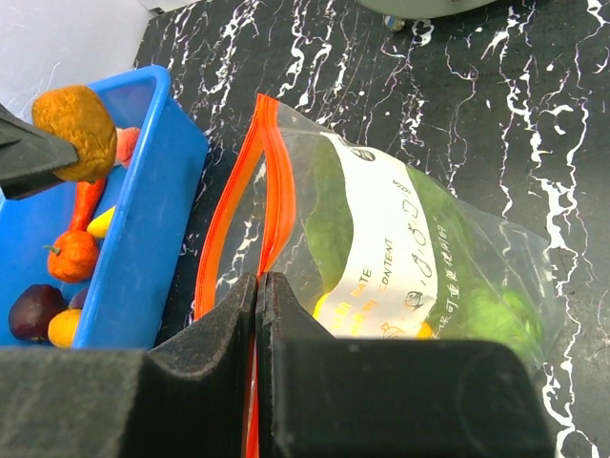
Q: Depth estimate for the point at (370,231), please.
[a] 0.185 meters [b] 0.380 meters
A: a
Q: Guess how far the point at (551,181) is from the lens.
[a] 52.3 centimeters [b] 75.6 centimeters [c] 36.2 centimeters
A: c
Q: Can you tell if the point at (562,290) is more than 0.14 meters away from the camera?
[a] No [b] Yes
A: b
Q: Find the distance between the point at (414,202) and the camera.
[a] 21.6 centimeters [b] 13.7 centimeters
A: a
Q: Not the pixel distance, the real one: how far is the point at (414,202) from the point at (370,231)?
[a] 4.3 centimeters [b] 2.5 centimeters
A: a
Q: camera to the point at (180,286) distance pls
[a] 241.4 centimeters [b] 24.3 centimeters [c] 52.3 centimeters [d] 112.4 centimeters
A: c
